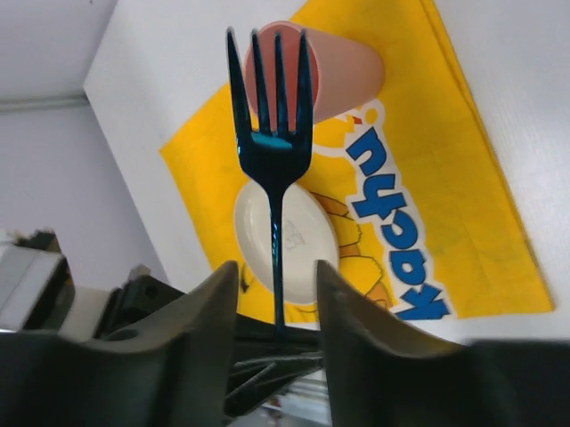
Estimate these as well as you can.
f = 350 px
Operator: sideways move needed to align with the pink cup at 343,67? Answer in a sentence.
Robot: Seen from the wrist camera, the pink cup at 343,67 is offset from the fingertips by 2.1 inches right.
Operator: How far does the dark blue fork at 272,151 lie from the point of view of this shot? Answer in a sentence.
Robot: The picture puts the dark blue fork at 272,151 at a depth of 5.7 inches.
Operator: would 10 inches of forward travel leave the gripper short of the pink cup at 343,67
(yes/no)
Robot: No
